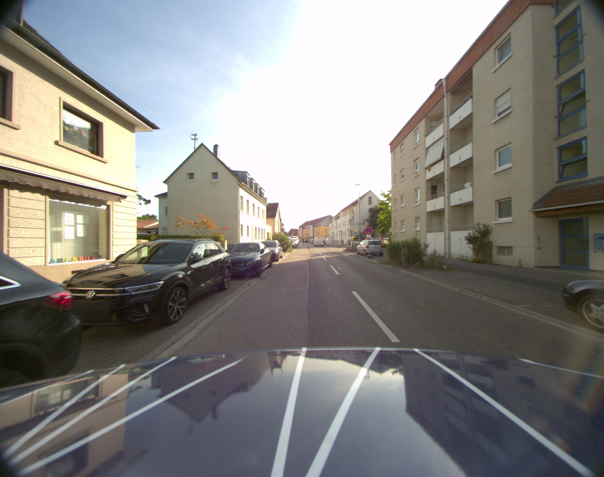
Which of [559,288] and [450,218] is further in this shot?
[450,218]

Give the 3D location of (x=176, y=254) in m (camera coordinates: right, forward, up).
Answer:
(-2.86, 4.96, -0.35)

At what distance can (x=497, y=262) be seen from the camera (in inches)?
457

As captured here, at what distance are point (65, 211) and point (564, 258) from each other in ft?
65.7

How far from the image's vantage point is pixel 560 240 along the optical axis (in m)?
9.58

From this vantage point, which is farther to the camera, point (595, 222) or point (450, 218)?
point (450, 218)

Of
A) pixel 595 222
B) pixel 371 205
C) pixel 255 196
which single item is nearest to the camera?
pixel 595 222

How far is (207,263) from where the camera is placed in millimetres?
5539

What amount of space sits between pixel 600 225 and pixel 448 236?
7466 mm

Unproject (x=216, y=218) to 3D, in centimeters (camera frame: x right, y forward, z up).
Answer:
(-951, 2418, 225)

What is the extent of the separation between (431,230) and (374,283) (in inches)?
531

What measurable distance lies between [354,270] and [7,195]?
1239 centimetres

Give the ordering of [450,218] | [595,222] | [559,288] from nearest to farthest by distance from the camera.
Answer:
[559,288] → [595,222] → [450,218]

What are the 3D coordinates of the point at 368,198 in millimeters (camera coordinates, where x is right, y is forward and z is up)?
(16463, 53904, 9917)

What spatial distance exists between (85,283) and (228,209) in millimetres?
21256

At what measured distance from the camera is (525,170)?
1007cm

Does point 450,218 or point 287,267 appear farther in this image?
point 450,218

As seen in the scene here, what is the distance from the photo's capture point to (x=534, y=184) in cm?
973

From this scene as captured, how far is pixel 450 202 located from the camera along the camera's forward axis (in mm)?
15517

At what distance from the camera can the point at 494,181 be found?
11793 mm

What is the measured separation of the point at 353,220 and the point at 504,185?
42769 mm

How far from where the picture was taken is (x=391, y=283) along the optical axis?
838 cm

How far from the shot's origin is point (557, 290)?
6.79m
